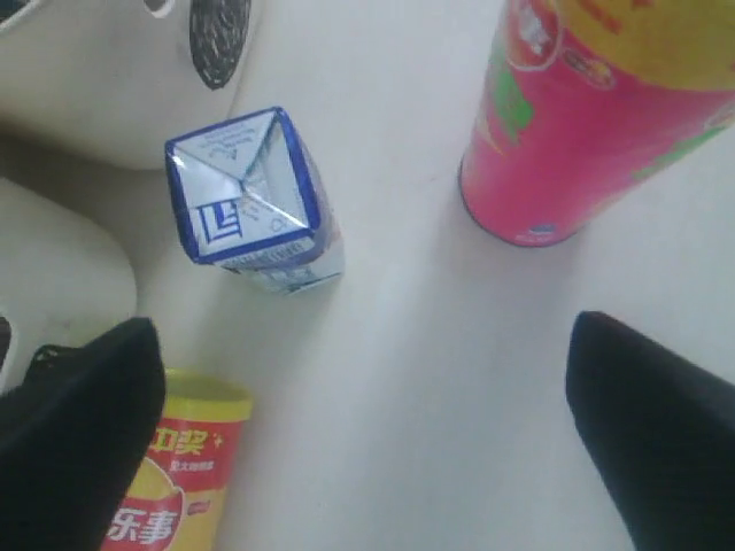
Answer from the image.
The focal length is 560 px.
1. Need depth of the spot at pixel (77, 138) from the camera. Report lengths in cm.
approx. 22.9 centimeters
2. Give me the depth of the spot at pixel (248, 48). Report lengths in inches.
approx. 11.7 inches
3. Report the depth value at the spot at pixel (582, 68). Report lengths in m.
approx. 0.114 meters
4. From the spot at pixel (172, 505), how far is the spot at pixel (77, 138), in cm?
approx. 14.7 centimeters
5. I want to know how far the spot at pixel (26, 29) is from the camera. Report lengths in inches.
approx. 6.3 inches
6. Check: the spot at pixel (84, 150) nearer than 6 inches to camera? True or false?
false
